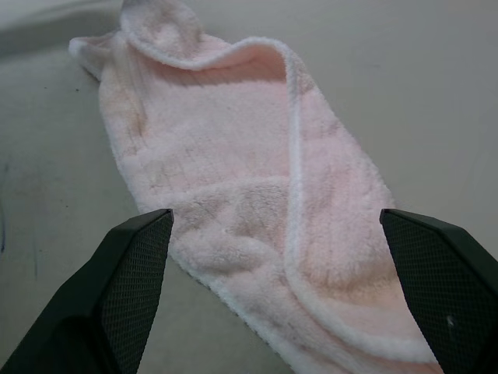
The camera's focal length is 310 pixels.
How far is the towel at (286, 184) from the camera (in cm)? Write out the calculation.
Actual span ~ 13.4 cm
Edge pixels: (177, 262), (353, 137)
Apparent span = sqrt((353 - 177)**2 + (262 - 137)**2) = 216 px
Distance from the camera = focal length * actual span / apparent span = 310 * 13.4 / 216 = 19.2 cm
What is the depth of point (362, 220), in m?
0.161
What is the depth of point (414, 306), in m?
0.082
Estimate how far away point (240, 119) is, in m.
0.225
